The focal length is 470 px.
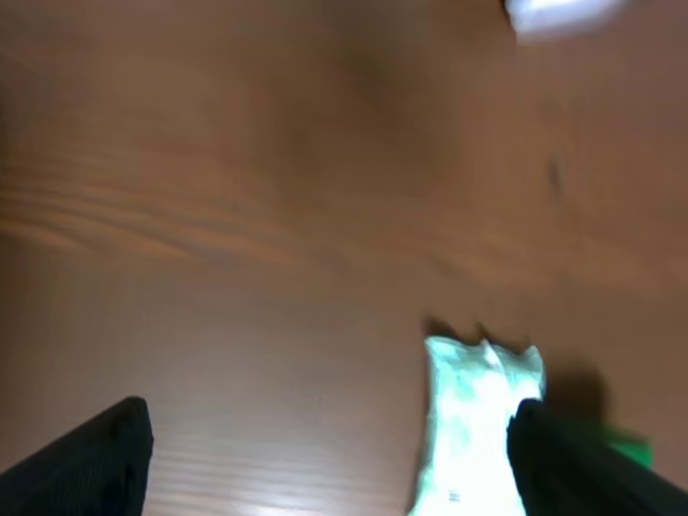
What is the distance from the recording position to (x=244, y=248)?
337 millimetres

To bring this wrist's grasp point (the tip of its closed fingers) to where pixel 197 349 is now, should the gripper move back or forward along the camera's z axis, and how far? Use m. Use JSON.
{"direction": "forward", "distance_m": 0.230}

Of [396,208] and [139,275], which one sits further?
[396,208]

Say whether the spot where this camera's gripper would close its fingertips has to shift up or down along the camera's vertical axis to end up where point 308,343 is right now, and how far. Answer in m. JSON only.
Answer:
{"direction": "down", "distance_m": 0.028}

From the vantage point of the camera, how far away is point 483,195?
0.364m

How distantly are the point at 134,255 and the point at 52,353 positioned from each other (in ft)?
0.284

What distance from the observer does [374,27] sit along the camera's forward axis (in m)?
0.366

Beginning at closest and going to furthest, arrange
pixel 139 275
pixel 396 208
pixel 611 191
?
pixel 139 275 → pixel 396 208 → pixel 611 191

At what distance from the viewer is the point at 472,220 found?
0.361 meters

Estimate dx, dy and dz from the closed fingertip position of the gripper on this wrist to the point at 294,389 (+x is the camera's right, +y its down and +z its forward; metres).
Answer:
(-0.031, 0.060, 0.237)

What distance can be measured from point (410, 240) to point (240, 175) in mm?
136

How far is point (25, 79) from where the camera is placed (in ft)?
1.075

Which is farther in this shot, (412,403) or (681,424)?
(681,424)

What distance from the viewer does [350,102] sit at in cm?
35.8

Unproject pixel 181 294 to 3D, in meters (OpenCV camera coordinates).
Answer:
(-0.117, 0.026, 0.328)

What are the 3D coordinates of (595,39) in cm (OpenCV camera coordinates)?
(20.7, -18.0, 39.0)

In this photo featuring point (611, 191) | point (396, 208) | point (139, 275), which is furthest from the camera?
point (611, 191)

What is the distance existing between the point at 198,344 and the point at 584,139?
0.339 m

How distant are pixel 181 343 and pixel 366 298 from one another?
0.136 metres

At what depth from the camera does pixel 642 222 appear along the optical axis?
379mm

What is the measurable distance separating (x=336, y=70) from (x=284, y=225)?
0.418 feet

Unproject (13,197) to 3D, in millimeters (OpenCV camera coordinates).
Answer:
(-235, -43, 319)

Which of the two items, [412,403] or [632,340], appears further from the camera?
[632,340]

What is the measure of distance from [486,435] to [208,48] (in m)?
0.351

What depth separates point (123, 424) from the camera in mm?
86

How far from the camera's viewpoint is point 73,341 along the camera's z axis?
315 mm

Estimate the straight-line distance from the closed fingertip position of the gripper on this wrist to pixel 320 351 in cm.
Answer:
24.4
